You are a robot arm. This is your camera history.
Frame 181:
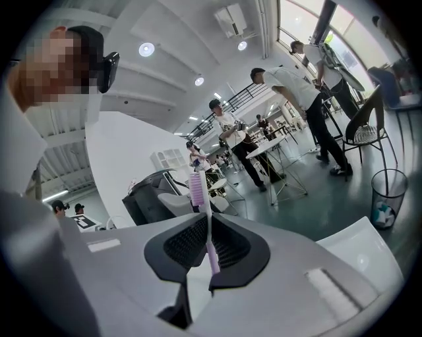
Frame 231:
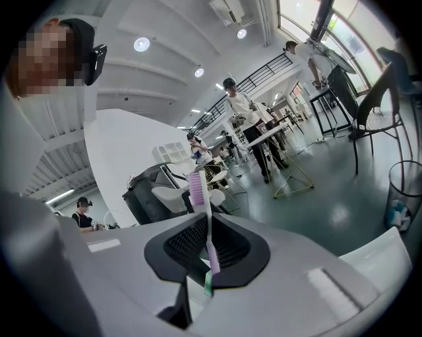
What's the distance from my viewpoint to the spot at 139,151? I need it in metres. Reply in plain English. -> 2.29 metres, roughly.
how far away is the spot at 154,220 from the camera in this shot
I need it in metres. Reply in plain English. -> It's 1.10 metres away.
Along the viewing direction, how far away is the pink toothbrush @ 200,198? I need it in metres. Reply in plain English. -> It's 0.10 metres away.
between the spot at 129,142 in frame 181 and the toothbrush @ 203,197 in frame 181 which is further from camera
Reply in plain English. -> The spot at 129,142 in frame 181.
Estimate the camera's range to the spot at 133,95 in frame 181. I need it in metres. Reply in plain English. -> Somewhere near 3.68 metres.
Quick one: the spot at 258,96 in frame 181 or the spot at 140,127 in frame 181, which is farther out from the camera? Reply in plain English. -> Probably the spot at 258,96 in frame 181.
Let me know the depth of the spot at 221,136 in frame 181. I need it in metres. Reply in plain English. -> 1.54 metres.
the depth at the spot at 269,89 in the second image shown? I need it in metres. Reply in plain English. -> It's roughly 3.90 metres from the lens.
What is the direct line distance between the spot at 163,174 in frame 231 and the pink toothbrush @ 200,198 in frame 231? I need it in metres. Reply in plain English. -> It's about 1.26 metres.
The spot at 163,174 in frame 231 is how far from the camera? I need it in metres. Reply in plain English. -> It's about 1.21 metres away.
